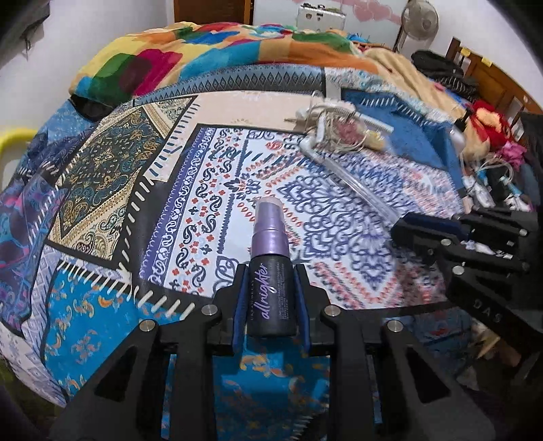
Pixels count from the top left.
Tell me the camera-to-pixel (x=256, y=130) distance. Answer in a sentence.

I'd estimate 20.1cm.

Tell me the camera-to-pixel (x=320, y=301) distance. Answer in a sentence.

I'd estimate 8.3cm.

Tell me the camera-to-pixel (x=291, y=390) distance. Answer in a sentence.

I'd estimate 9.3cm.

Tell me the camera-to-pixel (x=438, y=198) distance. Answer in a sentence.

I'd estimate 17.9cm.

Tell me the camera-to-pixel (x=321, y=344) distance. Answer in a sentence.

I'd estimate 6.3cm.

